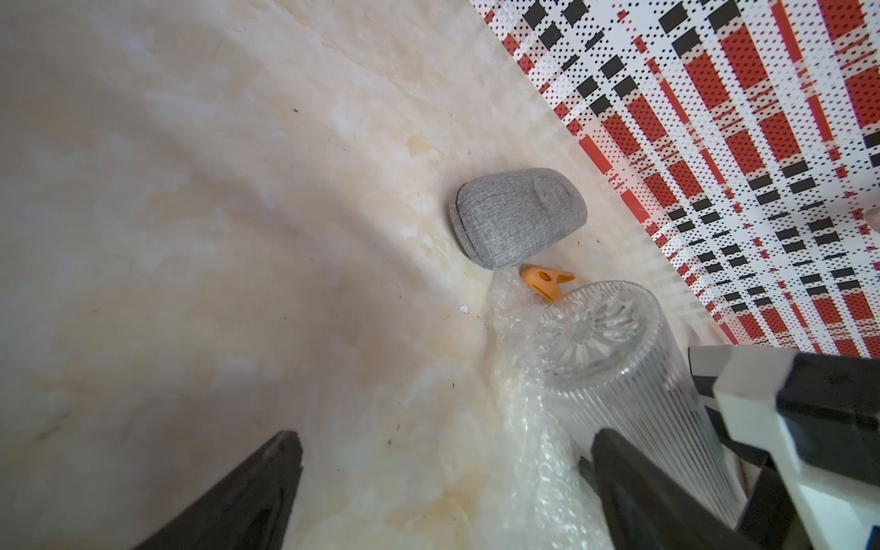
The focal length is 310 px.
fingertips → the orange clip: 7 inches.
